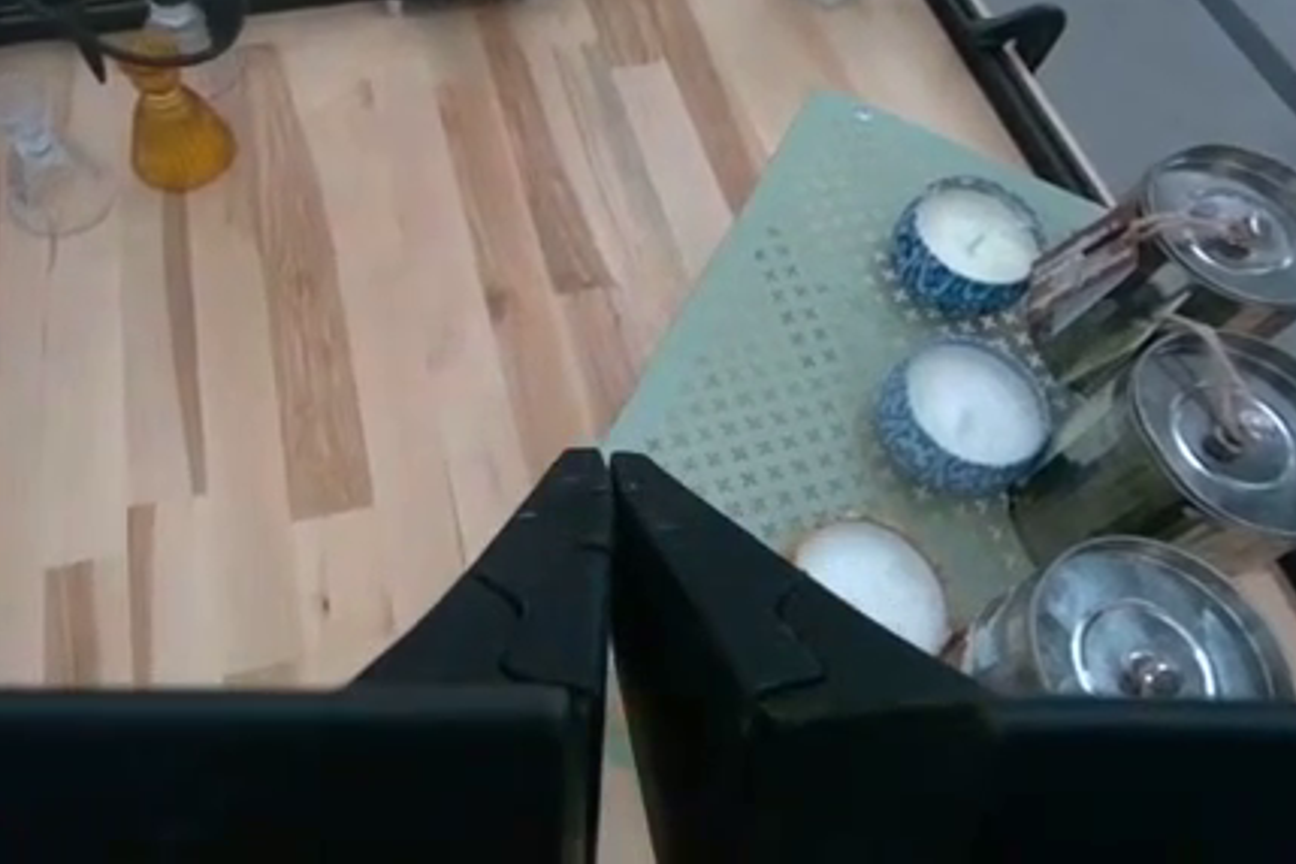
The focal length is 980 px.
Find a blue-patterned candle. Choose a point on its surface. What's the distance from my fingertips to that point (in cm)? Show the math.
Where the fingertips would meet: at (609, 491), depth ≈ 10.9 cm
Blue-patterned candle: at (968, 243), depth ≈ 42.3 cm
Forward = object depth - fingertip depth = 42.3 - 10.9 = 31.4 cm
Right of the fingertips ≈ 18.6 cm
Down from the fingertips ≈ -5.4 cm
Straight-line distance = √(forward² + right² + down²) = √(31.4² + 18.6² + (-5.4)²) = 36.9 cm
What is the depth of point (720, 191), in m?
0.668
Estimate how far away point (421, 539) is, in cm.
53.5
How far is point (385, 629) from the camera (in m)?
0.510
